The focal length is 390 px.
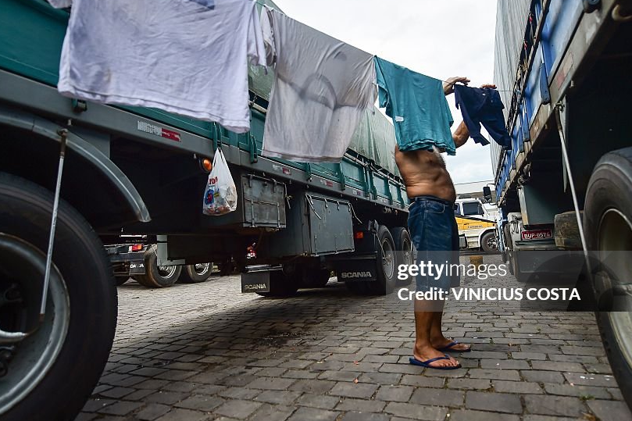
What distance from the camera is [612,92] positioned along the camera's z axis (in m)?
2.12

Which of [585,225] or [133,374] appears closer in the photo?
[585,225]

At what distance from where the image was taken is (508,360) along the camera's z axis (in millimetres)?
2856

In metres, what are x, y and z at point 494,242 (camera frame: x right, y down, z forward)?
(8.08, 1.42, 17.92)

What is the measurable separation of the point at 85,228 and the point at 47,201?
0.23m

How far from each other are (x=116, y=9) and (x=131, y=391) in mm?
2464

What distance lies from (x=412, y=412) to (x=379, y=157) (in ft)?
20.0

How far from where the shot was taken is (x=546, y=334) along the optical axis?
3.50 meters

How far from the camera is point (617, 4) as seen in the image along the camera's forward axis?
4.61 ft

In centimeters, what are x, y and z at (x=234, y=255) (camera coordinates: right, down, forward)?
(-99, 54, 470)

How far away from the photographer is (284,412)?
87.1 inches

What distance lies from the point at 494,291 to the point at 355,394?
476 cm

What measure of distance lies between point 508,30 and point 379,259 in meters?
3.69

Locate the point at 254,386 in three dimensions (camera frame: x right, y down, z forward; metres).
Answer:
(-0.42, 1.18, 2.68)

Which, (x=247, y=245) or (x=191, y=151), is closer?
(x=191, y=151)

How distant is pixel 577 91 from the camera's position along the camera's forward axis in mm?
2119

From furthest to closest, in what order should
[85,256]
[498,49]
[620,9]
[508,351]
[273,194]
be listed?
[498,49]
[273,194]
[508,351]
[85,256]
[620,9]

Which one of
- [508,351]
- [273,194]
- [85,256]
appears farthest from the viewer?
[273,194]

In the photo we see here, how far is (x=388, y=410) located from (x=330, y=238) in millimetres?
3012

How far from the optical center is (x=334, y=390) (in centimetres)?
248

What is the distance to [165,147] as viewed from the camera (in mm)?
2595

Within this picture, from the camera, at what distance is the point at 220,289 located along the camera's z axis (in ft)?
31.7

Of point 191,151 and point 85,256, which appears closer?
point 85,256
